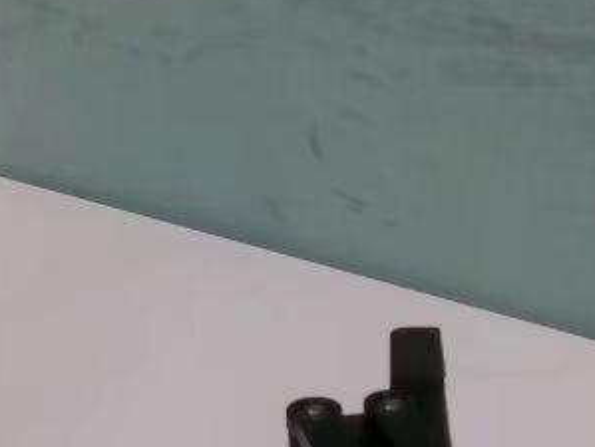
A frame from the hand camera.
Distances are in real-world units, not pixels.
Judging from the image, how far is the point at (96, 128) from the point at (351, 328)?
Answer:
15.6 centimetres
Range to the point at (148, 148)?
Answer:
49.3 centimetres
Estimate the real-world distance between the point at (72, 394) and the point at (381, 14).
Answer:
16.2 centimetres
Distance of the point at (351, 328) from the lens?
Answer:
41.3 centimetres
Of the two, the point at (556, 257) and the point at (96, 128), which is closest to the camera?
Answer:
the point at (556, 257)
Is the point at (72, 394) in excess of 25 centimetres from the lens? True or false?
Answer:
true
